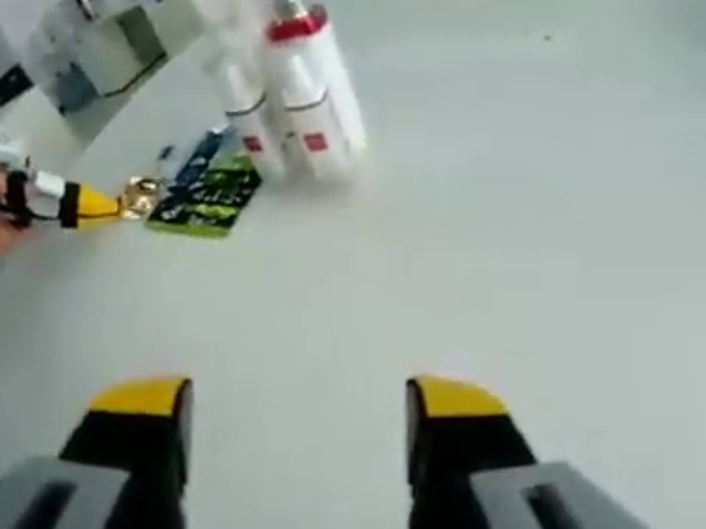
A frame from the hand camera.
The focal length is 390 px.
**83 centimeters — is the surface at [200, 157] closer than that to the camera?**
Yes.

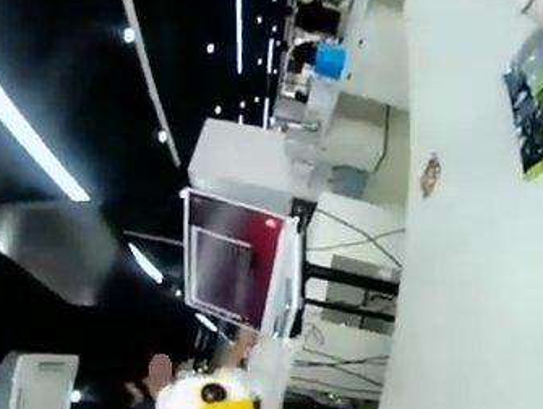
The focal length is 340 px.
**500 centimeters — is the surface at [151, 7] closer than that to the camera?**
Yes.

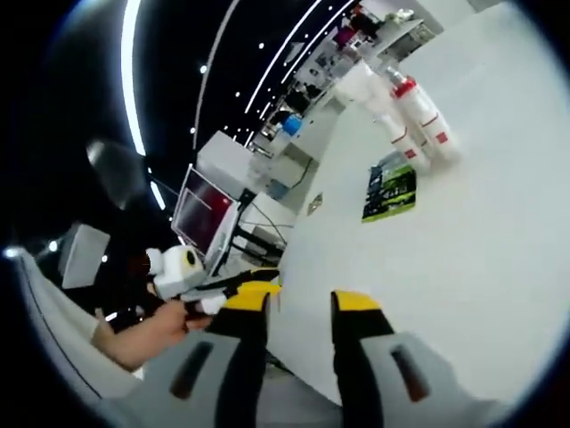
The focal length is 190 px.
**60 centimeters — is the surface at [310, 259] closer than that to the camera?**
Yes.

